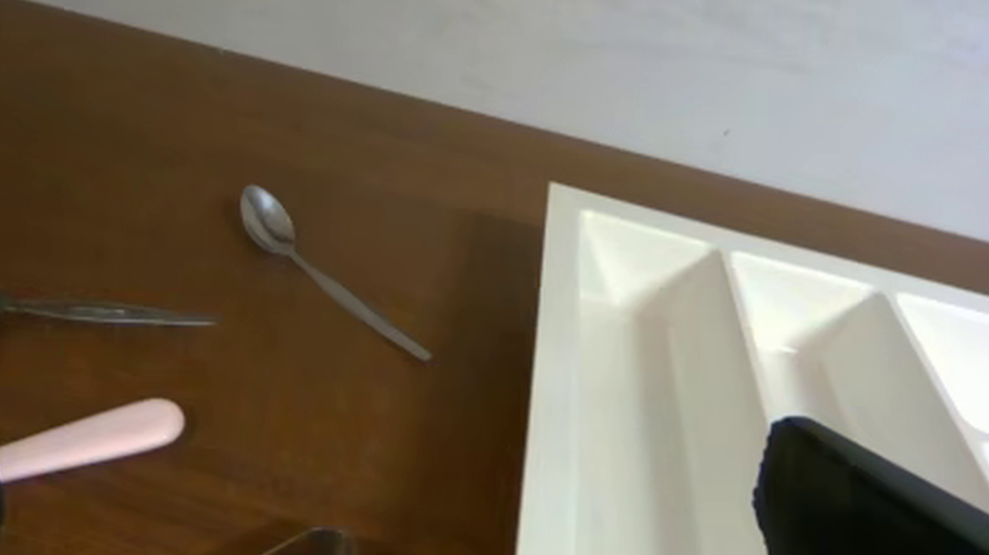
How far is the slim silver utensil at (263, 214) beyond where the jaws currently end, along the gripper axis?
318 millimeters

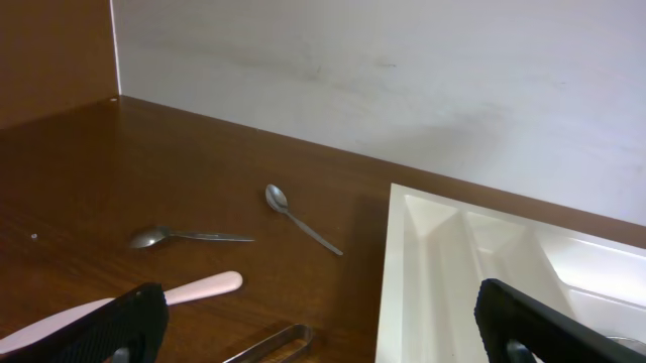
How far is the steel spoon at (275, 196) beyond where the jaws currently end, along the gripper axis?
319 millimeters

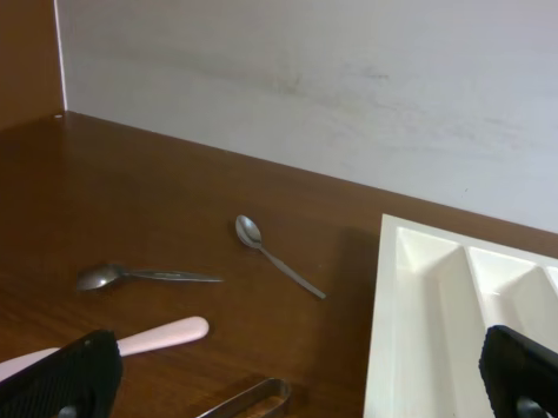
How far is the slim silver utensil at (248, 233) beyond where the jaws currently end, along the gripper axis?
312 millimeters

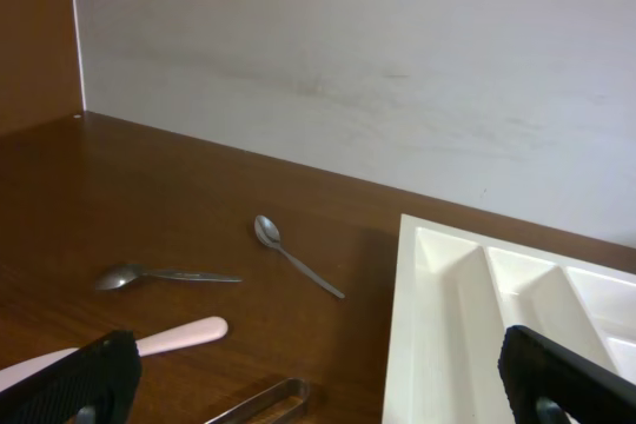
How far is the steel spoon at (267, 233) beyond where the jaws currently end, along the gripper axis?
313 millimeters

